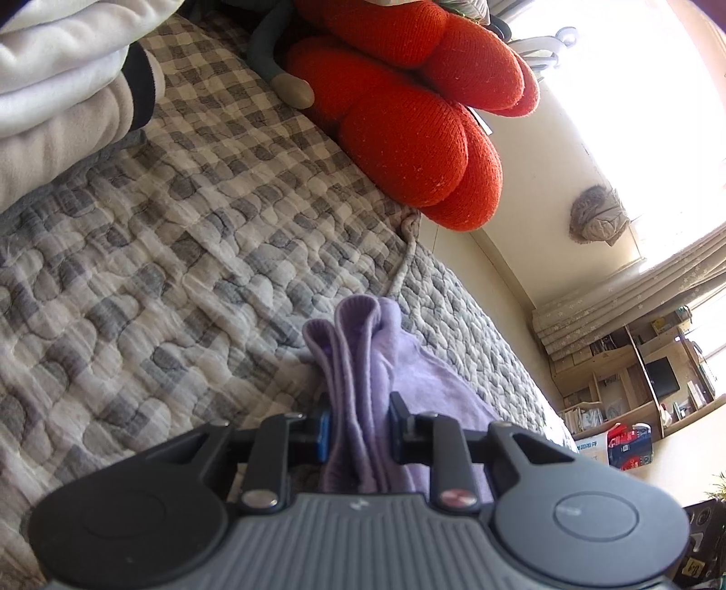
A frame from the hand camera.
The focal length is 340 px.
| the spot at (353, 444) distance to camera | 5 inches |
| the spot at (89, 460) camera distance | 3 inches |
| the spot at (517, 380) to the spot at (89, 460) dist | 17 inches |
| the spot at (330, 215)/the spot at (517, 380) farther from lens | the spot at (517, 380) |
